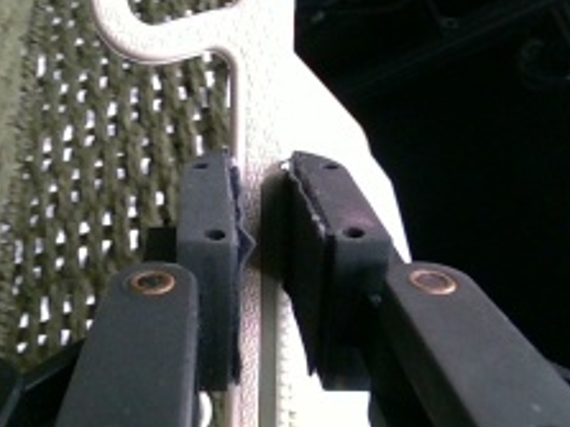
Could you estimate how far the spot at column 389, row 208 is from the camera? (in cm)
It's about 78.3 centimeters away.
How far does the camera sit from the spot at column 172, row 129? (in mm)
It's about 188 millimeters away.
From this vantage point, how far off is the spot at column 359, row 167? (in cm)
Looks like 70.3 centimeters.
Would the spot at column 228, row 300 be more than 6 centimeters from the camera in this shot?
yes
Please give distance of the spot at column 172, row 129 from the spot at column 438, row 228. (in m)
Approximately 1.352 meters.
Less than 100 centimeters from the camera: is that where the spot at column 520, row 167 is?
no
